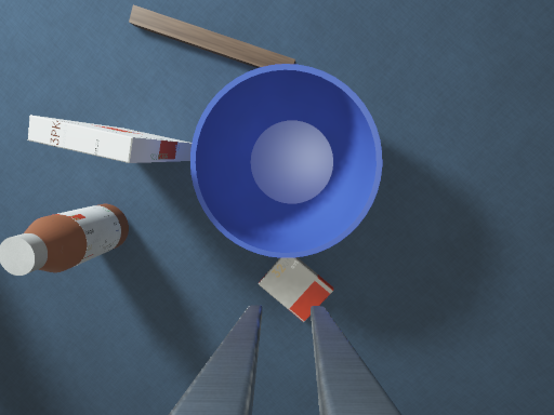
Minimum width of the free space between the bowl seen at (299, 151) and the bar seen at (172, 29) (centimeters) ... 2.2
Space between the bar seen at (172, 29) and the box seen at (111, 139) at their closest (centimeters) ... 8.7
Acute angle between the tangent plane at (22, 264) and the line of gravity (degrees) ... 90
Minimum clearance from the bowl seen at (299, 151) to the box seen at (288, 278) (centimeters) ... 3.1
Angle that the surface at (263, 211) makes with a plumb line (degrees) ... 33
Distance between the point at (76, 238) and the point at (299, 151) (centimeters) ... 21.0
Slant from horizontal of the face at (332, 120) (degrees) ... 59
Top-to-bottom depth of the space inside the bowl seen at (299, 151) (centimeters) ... 7.6
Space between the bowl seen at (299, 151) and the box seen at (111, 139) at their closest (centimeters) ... 2.6
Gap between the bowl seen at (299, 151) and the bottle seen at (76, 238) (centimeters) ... 11.1
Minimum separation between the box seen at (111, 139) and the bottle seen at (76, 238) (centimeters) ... 6.3
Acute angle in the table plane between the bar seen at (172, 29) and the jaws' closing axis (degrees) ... 19
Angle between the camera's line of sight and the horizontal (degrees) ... 79
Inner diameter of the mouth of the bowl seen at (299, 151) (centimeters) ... 13.8
